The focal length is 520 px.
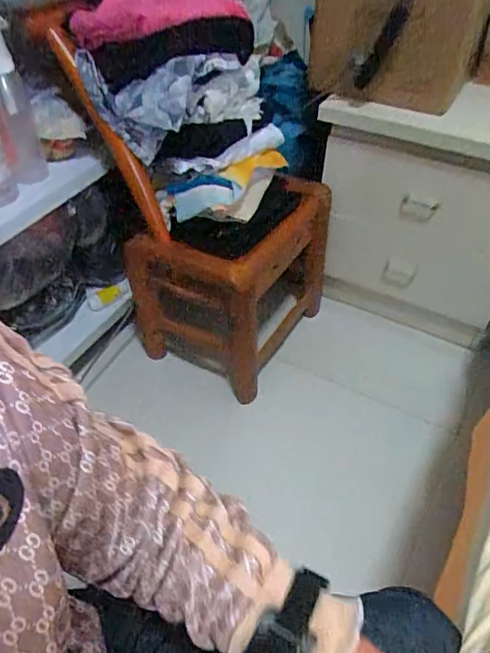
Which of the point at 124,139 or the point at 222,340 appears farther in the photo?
the point at 222,340

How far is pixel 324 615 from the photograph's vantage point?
313mm

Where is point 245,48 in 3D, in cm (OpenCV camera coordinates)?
(-0.1, -42.2, 83.6)

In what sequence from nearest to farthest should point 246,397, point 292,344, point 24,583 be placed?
point 24,583 → point 246,397 → point 292,344

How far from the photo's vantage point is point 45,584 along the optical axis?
0.196 metres

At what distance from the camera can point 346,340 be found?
132.5 cm

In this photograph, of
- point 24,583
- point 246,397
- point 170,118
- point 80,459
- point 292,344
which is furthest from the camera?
point 292,344

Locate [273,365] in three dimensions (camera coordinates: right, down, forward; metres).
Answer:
(0.066, 0.093, 1.216)

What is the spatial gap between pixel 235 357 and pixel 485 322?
61.3cm

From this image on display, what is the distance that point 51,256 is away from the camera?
111.6 cm

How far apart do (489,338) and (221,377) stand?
0.615 m

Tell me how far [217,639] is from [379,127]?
2.975 ft

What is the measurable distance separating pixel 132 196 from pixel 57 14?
27.9cm

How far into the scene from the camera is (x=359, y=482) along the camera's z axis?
109.8cm

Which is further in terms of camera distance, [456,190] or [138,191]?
[456,190]

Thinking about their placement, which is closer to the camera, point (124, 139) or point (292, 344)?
point (124, 139)

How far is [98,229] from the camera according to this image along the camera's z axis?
1035 mm

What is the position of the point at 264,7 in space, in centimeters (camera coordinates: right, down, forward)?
(3.7, -66.0, 114.8)

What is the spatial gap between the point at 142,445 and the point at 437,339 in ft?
3.568

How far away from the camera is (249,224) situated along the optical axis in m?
0.973

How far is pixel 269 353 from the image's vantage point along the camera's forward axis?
4.523 ft

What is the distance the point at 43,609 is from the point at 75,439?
3.41 inches

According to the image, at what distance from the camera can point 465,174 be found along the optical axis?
102.2 centimetres
